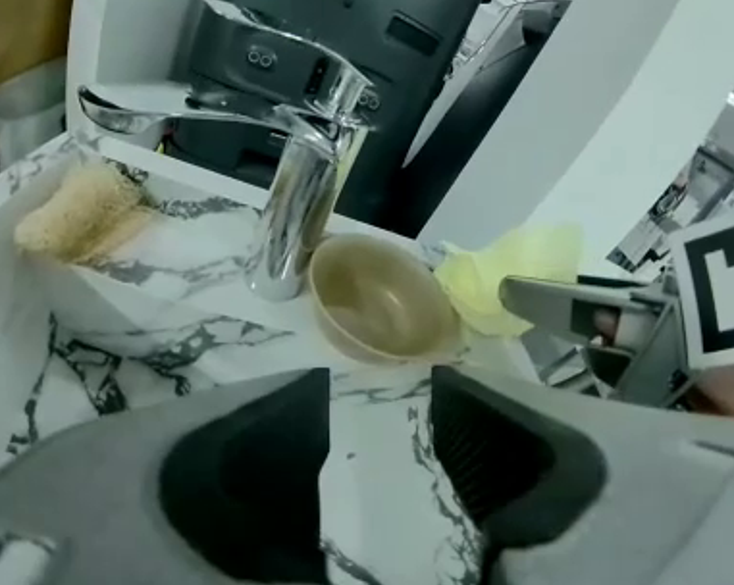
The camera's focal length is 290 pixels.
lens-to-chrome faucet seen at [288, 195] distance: 6.6in
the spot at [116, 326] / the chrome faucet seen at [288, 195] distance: 7.7in
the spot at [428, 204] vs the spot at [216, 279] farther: the spot at [428, 204]
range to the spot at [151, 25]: 15.1in
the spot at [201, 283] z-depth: 8.1in
